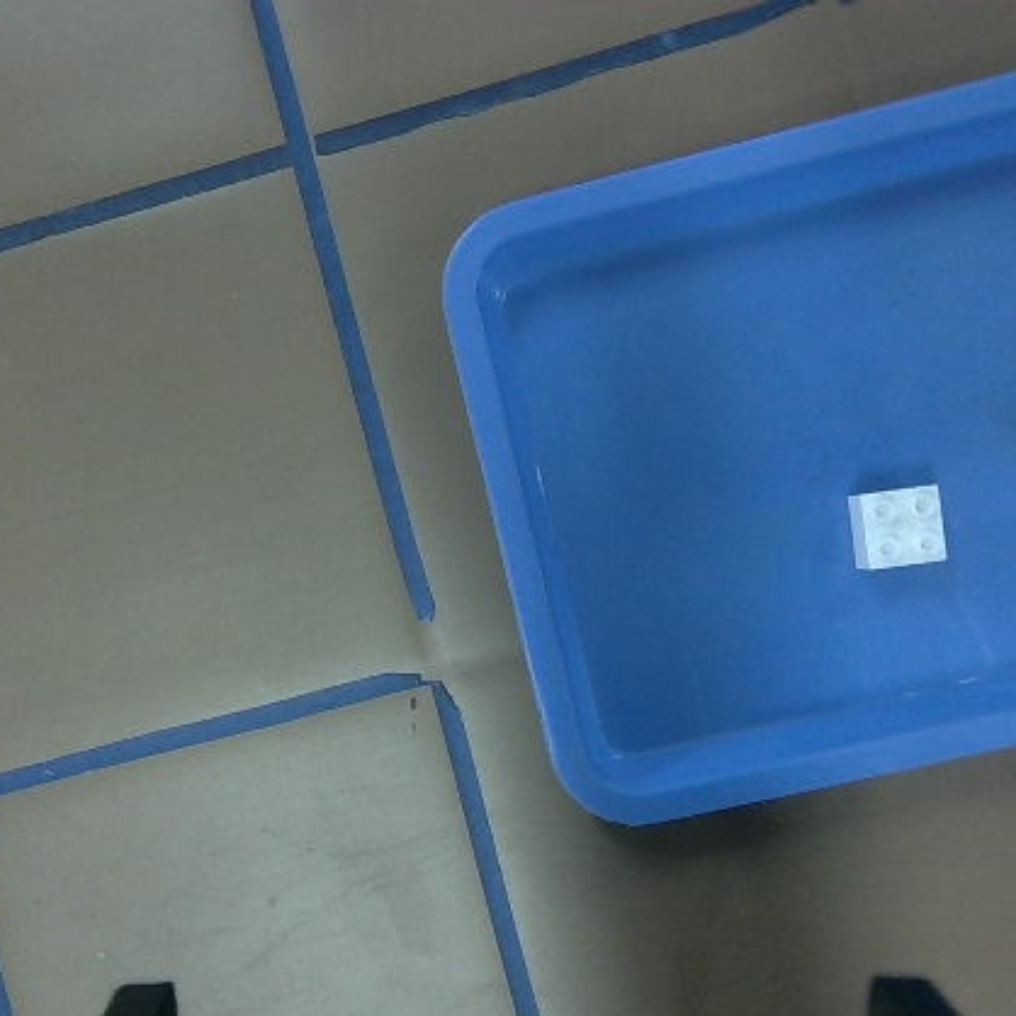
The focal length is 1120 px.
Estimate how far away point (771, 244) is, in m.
0.489
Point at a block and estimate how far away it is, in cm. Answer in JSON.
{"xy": [898, 523], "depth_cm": 47.0}
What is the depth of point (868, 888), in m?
0.498
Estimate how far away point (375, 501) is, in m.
0.507
